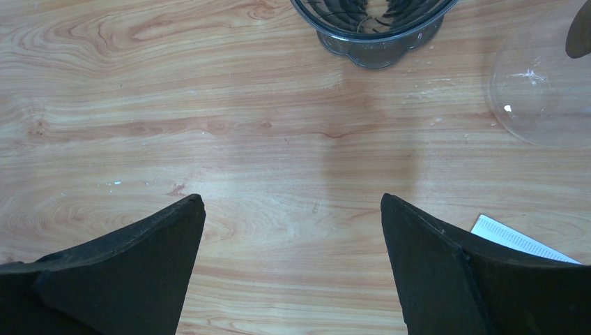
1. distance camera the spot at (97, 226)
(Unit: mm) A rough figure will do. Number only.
323
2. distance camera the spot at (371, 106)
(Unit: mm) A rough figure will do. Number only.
236
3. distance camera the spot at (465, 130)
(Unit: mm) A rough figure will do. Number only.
218
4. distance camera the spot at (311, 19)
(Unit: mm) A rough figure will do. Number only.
163
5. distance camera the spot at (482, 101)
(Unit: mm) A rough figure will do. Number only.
214
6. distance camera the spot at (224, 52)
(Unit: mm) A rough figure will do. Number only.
268
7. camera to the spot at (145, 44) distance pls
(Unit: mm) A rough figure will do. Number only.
291
